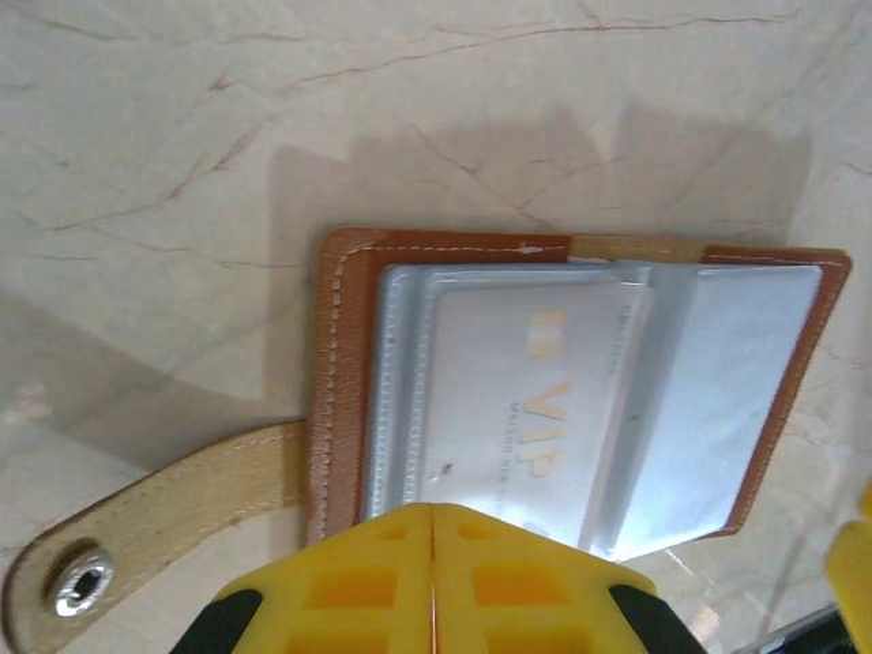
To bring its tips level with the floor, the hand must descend 3.4cm.
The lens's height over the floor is 9.8cm.
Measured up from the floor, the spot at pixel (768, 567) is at 0.0cm.
